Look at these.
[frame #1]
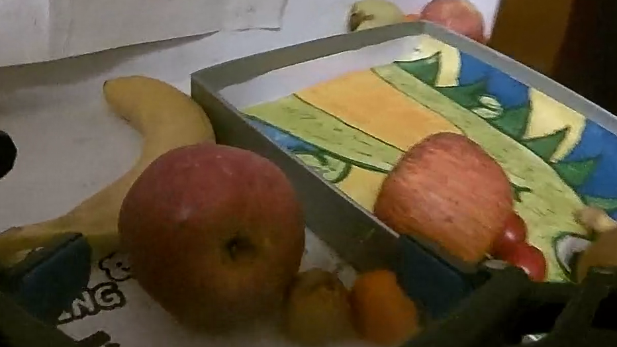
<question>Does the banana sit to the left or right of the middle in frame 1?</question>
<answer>left</answer>
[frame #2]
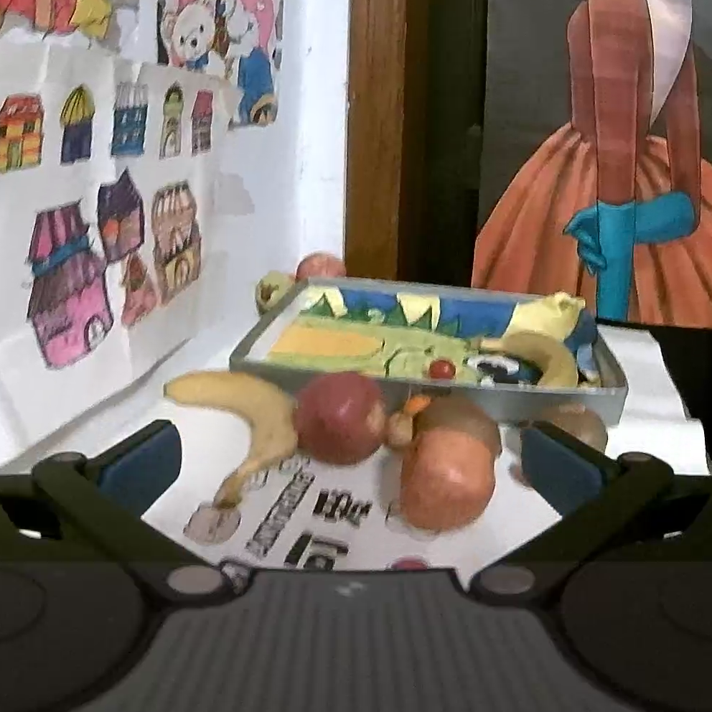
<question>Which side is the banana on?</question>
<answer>right</answer>
